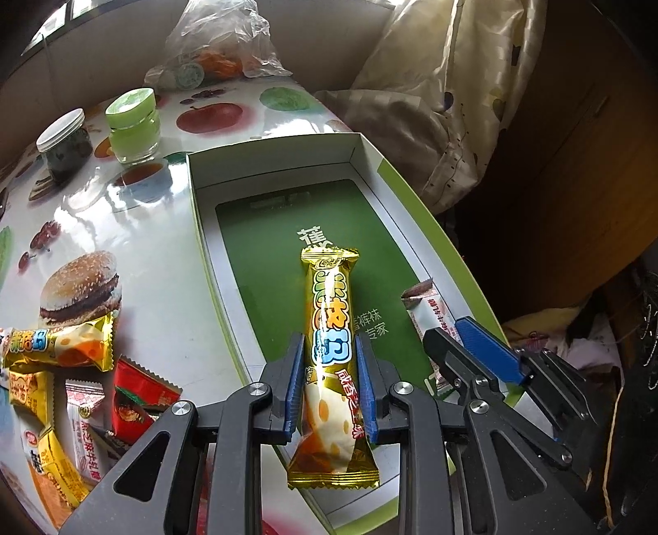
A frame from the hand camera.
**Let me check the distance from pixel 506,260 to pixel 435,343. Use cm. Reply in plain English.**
As the crow flies, pixel 506,260 to pixel 435,343 is 77.7cm.

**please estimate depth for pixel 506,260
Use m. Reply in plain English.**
Seen from the camera, pixel 506,260 lies at a depth of 0.688m.

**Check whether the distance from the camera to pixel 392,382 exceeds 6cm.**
yep

